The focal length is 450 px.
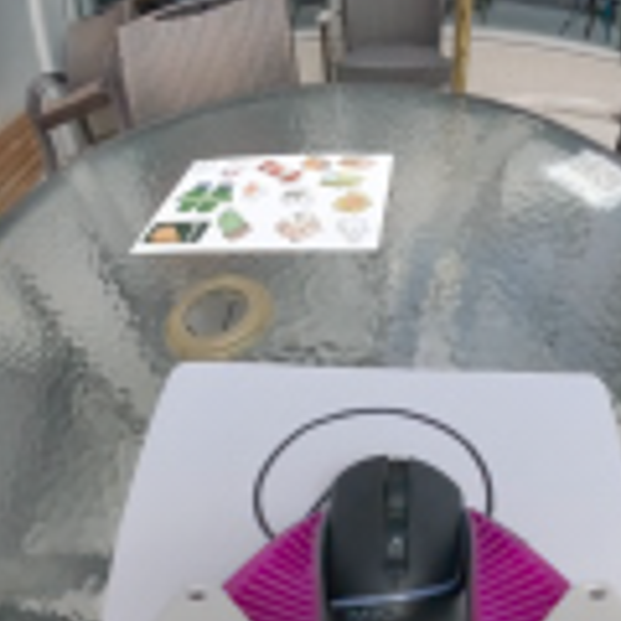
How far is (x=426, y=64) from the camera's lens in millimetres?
1728

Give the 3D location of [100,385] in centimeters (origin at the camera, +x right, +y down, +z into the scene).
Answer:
(-14.5, 4.7, 28.3)

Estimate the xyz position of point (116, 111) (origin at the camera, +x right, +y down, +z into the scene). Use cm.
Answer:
(-108.4, -107.1, 210.1)

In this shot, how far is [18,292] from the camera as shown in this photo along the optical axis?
381 millimetres

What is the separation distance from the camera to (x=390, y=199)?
1.242 feet

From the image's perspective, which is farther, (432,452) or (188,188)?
(188,188)

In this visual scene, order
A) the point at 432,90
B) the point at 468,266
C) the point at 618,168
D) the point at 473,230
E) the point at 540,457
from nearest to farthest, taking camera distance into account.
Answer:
the point at 540,457
the point at 468,266
the point at 473,230
the point at 618,168
the point at 432,90

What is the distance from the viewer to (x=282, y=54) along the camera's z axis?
1.132m

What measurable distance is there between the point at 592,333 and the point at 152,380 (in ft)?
0.941

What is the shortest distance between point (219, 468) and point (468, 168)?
1.130ft

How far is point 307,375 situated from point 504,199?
24.0cm

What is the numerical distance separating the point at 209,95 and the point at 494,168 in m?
0.987

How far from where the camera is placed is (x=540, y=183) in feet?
1.237

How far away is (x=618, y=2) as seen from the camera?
5.906 ft

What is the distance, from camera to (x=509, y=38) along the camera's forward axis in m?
2.104

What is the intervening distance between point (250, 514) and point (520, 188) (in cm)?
34.9

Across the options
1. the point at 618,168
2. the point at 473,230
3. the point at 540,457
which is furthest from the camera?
the point at 618,168

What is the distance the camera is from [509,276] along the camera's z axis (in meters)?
0.297

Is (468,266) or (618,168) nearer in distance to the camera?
(468,266)

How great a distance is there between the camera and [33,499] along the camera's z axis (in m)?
0.229

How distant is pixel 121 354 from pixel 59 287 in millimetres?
132

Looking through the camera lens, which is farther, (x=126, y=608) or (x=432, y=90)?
(x=432, y=90)

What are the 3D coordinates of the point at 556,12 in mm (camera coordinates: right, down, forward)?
(1390, -1902, 2024)
